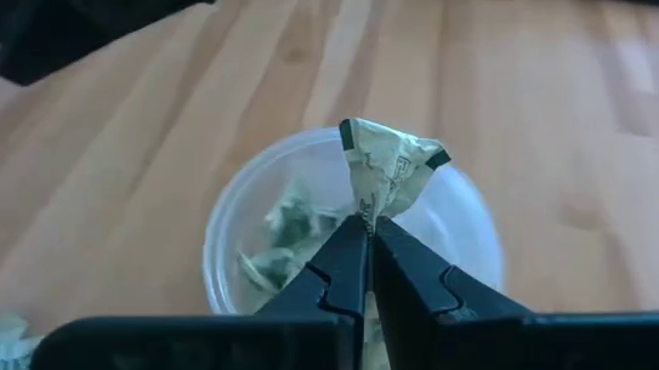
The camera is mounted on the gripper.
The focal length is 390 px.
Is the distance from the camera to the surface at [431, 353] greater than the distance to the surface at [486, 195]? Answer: no
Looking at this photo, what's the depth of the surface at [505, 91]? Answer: around 319 millimetres
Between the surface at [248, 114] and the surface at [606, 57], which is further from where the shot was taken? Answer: the surface at [606, 57]
